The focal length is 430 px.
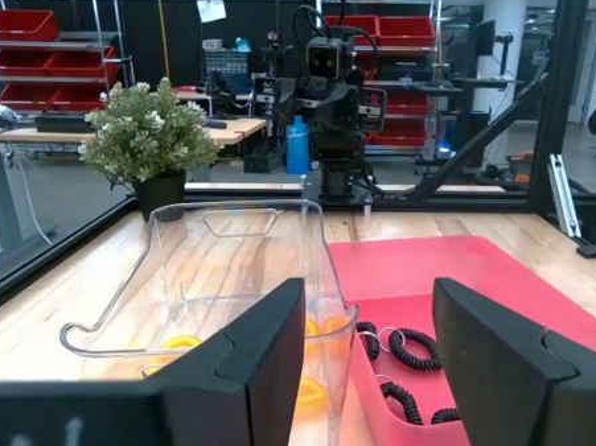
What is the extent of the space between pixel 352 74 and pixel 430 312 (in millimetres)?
344

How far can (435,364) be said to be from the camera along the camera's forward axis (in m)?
0.356

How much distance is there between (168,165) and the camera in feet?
2.218

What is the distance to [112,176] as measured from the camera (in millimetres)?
672

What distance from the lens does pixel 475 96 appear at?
349.2 cm

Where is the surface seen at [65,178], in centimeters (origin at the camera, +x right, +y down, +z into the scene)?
(-190.8, -36.4, 367.7)

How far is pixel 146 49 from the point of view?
3.857 meters

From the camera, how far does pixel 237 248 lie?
0.608 meters

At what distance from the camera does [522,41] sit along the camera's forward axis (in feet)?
11.473

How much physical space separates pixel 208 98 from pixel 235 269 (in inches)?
127.22

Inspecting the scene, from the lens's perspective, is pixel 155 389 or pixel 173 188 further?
pixel 173 188

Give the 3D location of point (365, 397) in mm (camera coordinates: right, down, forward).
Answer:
(48, 125, 300)

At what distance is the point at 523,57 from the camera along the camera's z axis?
137.95 inches

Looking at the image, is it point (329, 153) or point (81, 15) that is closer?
point (329, 153)

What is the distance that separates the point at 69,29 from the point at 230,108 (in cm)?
162.6

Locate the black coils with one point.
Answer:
(399, 350)

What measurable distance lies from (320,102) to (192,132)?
0.232 metres

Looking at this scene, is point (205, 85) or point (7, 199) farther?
point (205, 85)
